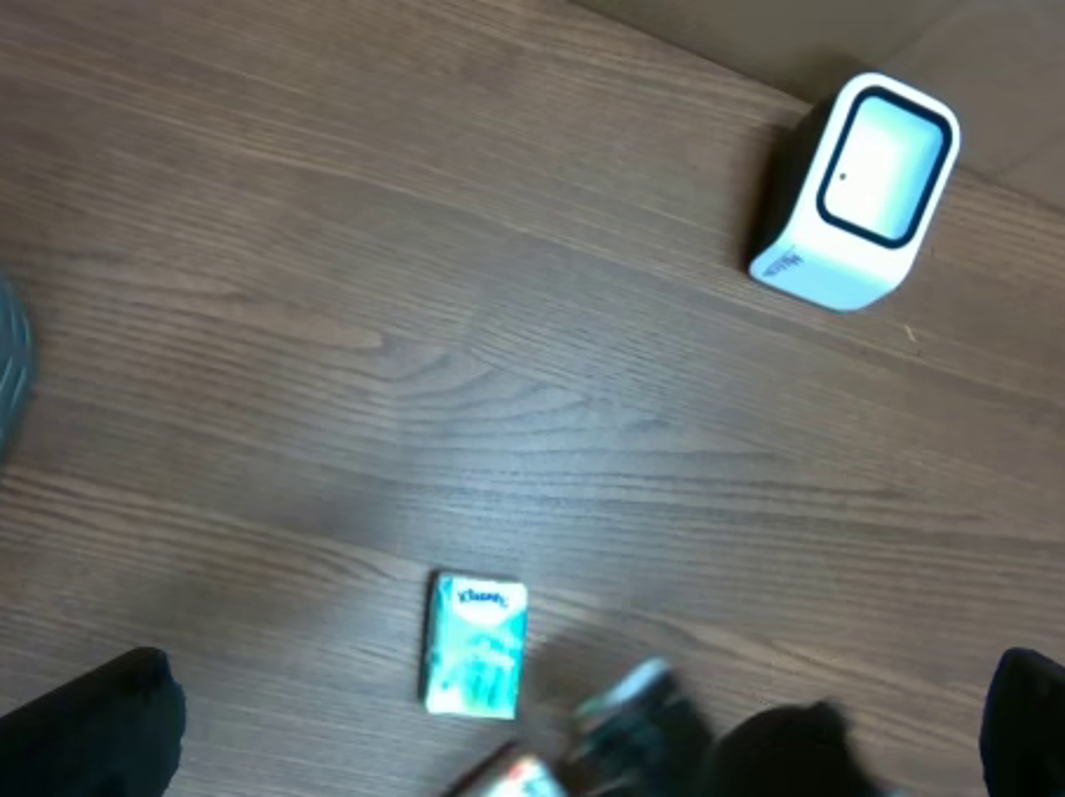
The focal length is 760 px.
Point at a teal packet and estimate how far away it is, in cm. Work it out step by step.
Location: (477, 629)
Endpoints: (469, 716), (482, 576)
Size in pixels = sqrt((482 - 469)^2 + (716 - 576)^2) = 141 px
Actual size: about 7.6 cm
Distance = focal length * actual size / size in pixels = 760 * 7.6 / 141 = 41.0 cm
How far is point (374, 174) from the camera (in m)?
0.46
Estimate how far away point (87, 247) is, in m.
0.41
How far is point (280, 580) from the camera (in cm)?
42.1
